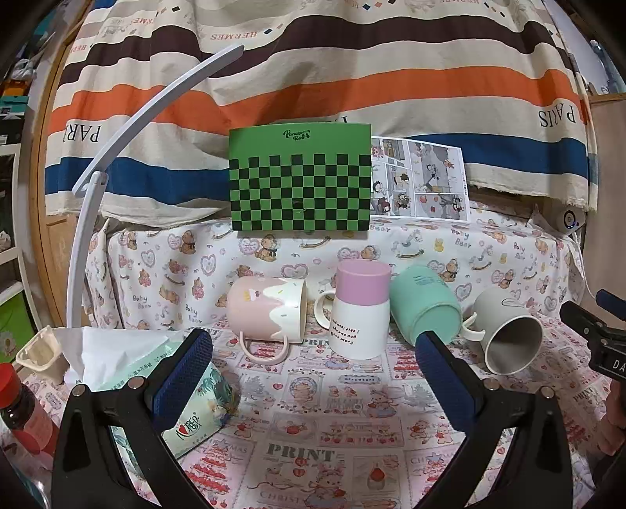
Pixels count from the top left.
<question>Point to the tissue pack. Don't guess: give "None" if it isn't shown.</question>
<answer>(137, 364)</answer>
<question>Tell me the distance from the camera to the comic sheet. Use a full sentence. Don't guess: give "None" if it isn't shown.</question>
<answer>The comic sheet sits 38.3 cm from the camera.</answer>
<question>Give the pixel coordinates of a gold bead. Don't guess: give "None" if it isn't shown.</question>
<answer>None</answer>
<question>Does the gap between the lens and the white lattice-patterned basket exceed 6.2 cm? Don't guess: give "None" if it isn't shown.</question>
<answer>None</answer>
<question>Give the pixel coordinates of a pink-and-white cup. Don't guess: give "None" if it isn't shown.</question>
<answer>(360, 311)</answer>
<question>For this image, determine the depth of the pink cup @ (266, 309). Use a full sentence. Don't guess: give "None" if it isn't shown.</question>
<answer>The distance from the camera to the pink cup @ (266, 309) comes out to 26.5 cm.</answer>
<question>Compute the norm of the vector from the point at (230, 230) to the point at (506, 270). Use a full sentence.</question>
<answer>The straight-line distance between the point at (230, 230) and the point at (506, 270) is 43.9 cm.</answer>
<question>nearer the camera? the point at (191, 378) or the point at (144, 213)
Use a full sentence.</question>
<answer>Of the point at (191, 378) and the point at (144, 213), the one in front from the camera's view is the point at (191, 378).</answer>
